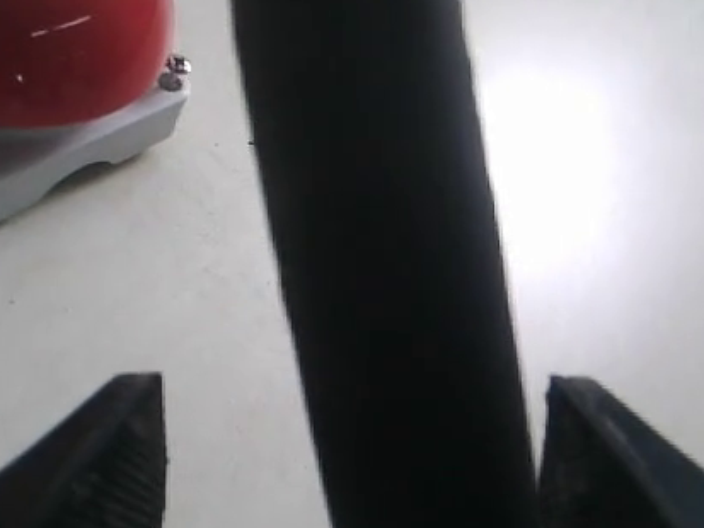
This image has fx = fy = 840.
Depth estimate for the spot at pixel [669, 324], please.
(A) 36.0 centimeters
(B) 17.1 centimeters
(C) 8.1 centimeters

A

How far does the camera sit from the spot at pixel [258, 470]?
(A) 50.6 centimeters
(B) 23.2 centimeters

B

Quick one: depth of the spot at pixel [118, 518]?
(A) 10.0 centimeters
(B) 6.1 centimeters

A

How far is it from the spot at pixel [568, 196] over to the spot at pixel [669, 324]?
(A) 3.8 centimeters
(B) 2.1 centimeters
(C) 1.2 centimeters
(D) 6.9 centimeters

D

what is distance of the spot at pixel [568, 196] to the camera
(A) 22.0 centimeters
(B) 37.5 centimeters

B

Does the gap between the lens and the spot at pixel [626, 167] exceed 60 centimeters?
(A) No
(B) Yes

A

